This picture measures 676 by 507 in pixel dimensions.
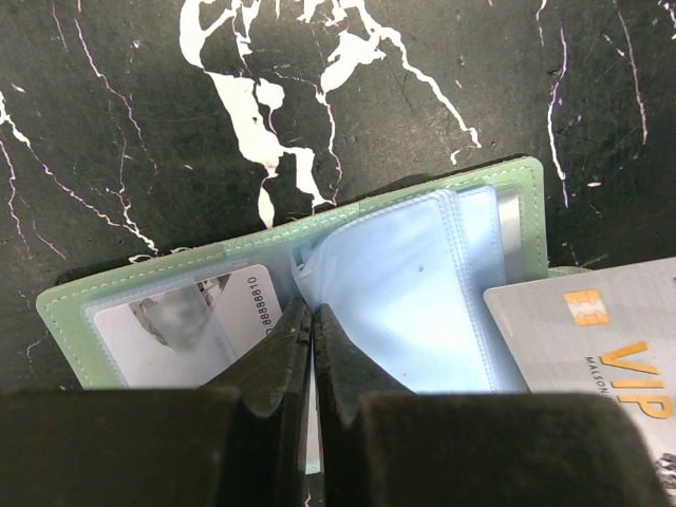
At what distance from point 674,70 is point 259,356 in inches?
5.79

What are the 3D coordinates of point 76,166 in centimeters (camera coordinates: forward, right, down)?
(12.4, -7.3, -2.4)

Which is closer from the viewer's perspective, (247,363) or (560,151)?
(247,363)

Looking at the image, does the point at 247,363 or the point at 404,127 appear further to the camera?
the point at 404,127

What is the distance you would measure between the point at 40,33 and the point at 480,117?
120 mm

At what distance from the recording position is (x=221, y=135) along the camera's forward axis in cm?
12.7

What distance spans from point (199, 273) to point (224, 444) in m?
0.109

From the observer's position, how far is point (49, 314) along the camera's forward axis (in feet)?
0.452

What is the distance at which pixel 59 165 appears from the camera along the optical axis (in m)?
0.124

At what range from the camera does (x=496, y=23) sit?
0.417 feet

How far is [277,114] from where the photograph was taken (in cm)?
12.8

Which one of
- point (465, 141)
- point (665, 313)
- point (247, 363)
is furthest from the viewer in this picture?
point (465, 141)

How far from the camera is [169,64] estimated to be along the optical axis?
4.66 inches

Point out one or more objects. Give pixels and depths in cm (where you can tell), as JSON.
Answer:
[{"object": "silver VIP credit card", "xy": [618, 338], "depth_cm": 12.6}, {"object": "white card", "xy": [186, 322], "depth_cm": 14.2}, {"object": "grey-green card holder", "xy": [88, 301], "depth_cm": 13.8}, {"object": "pale blue clear pocket", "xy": [396, 297]}]

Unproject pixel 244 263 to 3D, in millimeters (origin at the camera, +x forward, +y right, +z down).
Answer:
(140, -29, 3)

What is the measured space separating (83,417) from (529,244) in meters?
0.147

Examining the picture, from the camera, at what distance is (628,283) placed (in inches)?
4.57

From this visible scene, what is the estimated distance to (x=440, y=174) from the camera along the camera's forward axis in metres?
0.142
